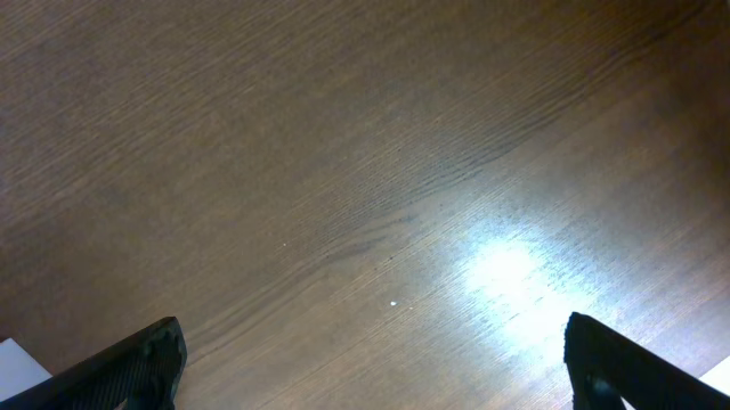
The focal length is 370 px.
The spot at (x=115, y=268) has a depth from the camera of 0.30 meters.
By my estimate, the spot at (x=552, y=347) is 0.39 meters from the camera.
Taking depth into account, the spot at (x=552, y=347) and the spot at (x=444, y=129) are 0.26 meters apart.
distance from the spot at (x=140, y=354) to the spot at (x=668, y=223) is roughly 0.49 meters
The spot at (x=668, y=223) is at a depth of 0.40 meters.
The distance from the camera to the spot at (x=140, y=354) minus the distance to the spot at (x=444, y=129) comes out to -0.26 meters.
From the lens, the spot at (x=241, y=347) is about 0.33 meters away.
